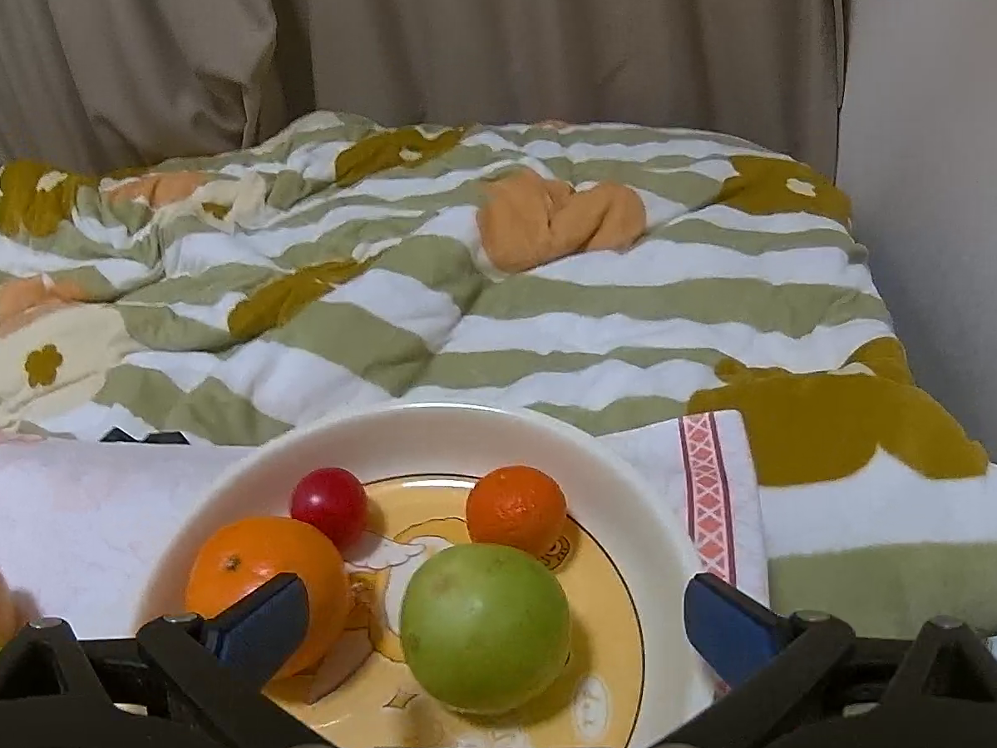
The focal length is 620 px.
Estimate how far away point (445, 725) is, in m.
0.19
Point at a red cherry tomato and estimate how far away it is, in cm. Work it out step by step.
Location: (328, 497)
Edges: (300, 481), (364, 524)
Size in pixels = √((364 − 300)² + (524 − 481)²) = 77 px
True size ≈ 3.0 cm
Distance = focal length × true size / size in pixels = 620 × 3.0 / 77 = 24.2 cm
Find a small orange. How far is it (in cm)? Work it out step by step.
Location: (517, 505)
Edges: (468, 497), (565, 518)
Size in pixels = √((565 − 468)² + (518 − 497)²) = 99 px
True size ≈ 3.5 cm
Distance = focal length × true size / size in pixels = 620 × 3.5 / 99 = 21.9 cm
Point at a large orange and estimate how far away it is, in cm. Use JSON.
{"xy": [244, 554], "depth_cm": 18.6}
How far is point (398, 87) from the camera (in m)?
1.19
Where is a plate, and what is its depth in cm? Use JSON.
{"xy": [624, 562], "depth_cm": 21.3}
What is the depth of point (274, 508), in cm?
24.2
